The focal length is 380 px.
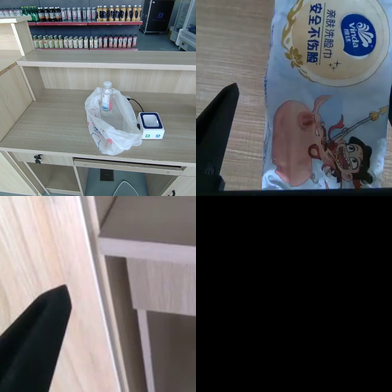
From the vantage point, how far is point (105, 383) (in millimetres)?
706

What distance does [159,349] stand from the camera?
0.73m

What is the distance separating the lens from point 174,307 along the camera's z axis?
0.53m

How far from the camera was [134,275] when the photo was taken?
50.9 centimetres

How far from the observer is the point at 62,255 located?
502 millimetres

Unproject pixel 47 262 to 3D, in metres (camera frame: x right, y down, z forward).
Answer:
(-0.062, -0.039, 0.520)

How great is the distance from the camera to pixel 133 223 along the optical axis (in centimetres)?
47.5

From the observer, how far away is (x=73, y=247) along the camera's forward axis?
1.597ft

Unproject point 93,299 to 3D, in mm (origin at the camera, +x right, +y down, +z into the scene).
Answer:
(-4, 10, 547)

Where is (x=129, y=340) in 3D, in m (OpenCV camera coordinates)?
(0.057, 0.085, 0.668)

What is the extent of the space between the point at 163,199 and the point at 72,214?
13.0cm

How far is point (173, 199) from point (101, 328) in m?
0.22

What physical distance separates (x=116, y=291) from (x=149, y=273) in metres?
0.09

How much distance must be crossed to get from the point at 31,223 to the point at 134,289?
15.7 cm

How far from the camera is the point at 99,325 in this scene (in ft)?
1.92

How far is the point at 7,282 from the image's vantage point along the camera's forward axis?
573mm
